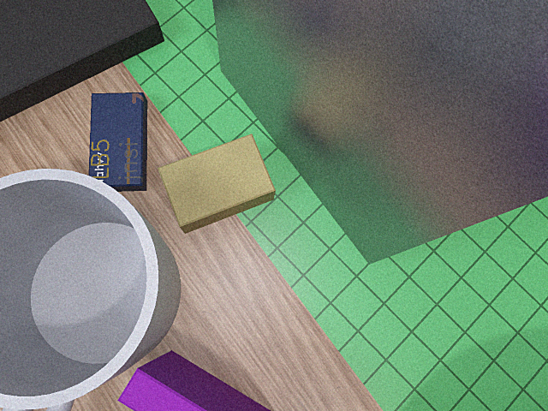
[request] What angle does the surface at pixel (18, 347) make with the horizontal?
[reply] About 87 degrees.
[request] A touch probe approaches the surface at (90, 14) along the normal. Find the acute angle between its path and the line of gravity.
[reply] About 0 degrees.
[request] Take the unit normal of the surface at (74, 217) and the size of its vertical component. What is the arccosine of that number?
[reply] About 87 degrees.
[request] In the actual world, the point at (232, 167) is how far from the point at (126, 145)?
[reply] About 5.8 centimetres.
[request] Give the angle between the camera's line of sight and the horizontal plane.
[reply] About 77 degrees.
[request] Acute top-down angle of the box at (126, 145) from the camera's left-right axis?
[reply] About 87 degrees.
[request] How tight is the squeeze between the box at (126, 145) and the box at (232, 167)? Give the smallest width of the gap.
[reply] About 1.0 centimetres.
